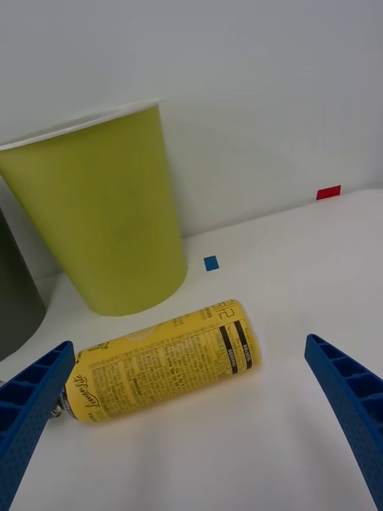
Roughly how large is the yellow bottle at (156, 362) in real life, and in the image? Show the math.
True span: about 16.5 cm
Edge pixels: (61, 397), (251, 329)
Span in pixels = sqrt((251 - 61)^2 + (397 - 329)^2) = 202 px
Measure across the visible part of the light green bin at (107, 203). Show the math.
True span: about 16.1 cm
Edge pixels: (35, 226), (173, 202)
Span in pixels = sqrt((173 - 35)^2 + (226 - 202)^2) = 140 px
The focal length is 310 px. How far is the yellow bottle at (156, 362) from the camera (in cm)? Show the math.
Distance from the camera = focal length * true span / span in pixels = 310 * 16.5 / 202 = 25.3 cm
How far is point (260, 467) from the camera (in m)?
0.221
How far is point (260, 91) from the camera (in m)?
0.442
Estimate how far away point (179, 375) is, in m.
0.254
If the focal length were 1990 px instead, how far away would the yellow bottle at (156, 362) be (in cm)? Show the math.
Distance from the camera = focal length * true span / span in pixels = 1990 * 16.5 / 202 = 162.5 cm
